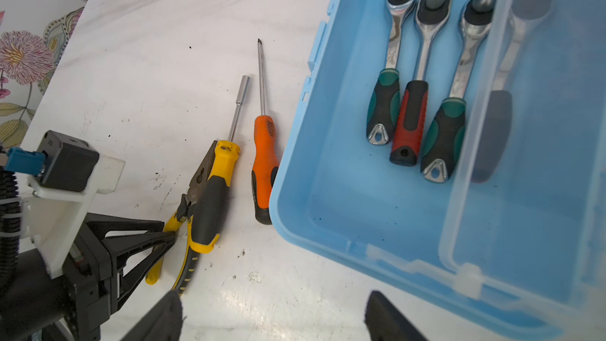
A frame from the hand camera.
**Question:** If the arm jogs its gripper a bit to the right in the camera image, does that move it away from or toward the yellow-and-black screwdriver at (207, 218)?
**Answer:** away from

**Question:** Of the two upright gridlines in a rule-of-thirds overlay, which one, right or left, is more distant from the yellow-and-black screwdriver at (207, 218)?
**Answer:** right

